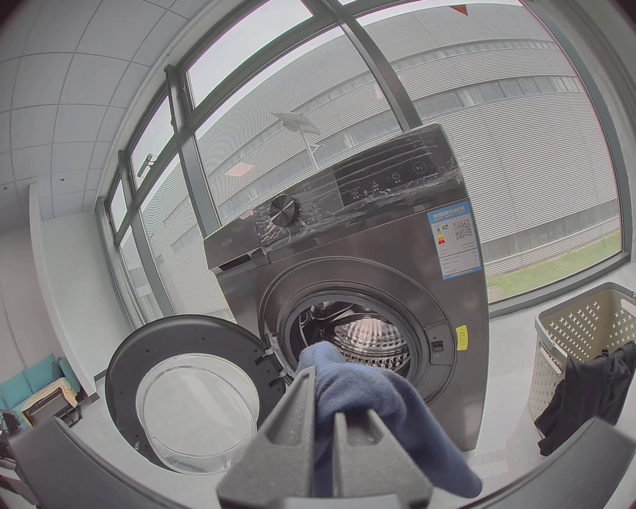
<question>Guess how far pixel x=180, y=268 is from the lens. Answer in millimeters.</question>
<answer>Its depth is about 1844mm.</answer>
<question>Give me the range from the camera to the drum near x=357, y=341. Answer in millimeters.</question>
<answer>That's 695mm.</answer>
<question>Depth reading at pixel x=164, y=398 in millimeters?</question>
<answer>Estimated at 293mm.</answer>
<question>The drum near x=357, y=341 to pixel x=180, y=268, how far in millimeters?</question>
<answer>Roughly 1998mm.</answer>
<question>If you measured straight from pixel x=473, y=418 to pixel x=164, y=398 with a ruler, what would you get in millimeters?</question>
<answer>Roughly 719mm in a straight line.</answer>
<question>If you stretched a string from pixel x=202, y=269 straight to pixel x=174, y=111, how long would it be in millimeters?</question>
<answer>roughly 1483mm</answer>
